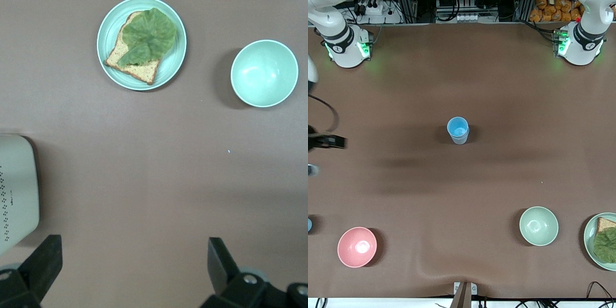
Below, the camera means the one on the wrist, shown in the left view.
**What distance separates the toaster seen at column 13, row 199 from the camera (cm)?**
I'd estimate 50.8 cm.

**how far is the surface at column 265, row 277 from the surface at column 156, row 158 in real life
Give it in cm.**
Straight line: 39.7 cm.

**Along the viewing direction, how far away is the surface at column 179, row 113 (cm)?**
57.7 cm or so.

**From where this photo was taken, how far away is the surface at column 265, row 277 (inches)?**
About 23.8 in from the camera.

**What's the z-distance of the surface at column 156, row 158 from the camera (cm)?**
Roughly 59.1 cm.

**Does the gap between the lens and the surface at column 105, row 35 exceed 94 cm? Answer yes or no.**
No

